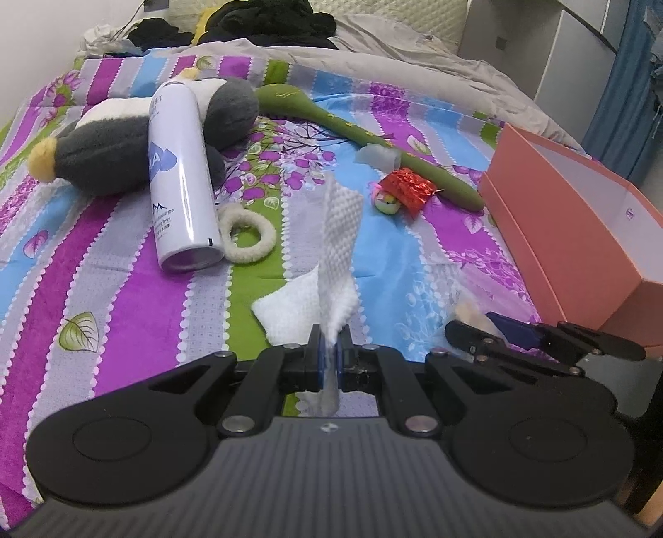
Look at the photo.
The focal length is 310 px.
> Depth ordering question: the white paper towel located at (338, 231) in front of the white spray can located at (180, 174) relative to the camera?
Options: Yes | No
Yes
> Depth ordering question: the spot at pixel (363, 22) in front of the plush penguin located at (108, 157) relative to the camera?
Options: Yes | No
No
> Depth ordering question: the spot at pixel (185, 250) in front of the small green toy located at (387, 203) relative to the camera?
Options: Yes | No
Yes
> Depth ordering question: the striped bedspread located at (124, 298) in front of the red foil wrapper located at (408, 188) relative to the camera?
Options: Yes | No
Yes
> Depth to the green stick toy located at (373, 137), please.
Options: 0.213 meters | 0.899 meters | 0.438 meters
0.438 meters
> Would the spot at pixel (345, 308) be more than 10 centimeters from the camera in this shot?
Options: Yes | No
Yes
